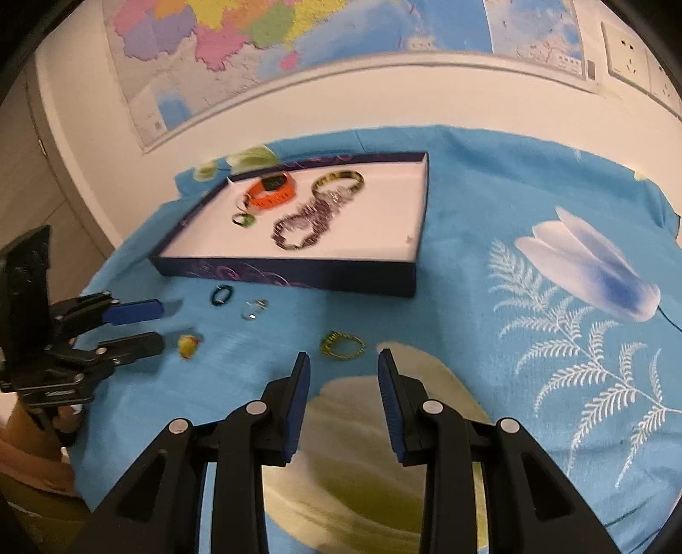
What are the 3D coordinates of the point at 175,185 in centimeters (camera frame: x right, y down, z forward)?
(-44.2, -29.0, 54.3)

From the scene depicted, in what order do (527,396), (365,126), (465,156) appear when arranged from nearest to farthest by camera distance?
(527,396), (465,156), (365,126)

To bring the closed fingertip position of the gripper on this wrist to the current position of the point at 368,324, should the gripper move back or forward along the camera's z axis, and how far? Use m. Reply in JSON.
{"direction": "forward", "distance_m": 0.033}

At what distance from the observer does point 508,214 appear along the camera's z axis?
0.654 feet

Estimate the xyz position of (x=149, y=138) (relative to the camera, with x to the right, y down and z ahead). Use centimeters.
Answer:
(-48.8, -39.7, 43.5)

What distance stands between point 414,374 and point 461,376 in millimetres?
26

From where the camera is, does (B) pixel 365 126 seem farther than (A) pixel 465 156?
Yes

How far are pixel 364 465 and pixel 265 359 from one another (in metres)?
0.091

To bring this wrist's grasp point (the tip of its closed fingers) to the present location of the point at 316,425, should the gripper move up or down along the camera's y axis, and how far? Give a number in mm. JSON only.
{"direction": "down", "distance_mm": 33}

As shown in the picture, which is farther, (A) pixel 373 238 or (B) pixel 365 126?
(B) pixel 365 126

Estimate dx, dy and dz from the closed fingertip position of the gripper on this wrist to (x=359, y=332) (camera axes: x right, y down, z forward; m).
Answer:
(0.010, -0.013, 0.030)

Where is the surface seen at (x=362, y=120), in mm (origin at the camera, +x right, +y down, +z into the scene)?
(28, -250, 314)

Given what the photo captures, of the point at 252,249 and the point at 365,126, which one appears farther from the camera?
the point at 365,126

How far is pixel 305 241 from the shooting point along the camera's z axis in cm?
23.1

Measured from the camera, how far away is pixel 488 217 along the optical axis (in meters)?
0.202

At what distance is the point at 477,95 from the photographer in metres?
0.226

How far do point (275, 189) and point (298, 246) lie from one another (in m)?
0.142

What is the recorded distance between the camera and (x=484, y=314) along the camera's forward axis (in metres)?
0.146

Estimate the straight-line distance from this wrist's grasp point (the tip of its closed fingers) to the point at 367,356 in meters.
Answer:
0.022

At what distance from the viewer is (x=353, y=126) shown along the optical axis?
0.325m

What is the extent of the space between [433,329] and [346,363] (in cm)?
5.5

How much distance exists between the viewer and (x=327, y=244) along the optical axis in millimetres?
222

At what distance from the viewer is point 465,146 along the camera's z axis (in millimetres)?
268

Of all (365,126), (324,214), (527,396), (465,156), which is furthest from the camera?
(365,126)

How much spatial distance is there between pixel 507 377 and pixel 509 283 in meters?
0.070

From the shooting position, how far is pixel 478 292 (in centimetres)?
15.8

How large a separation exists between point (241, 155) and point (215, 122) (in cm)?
9.7
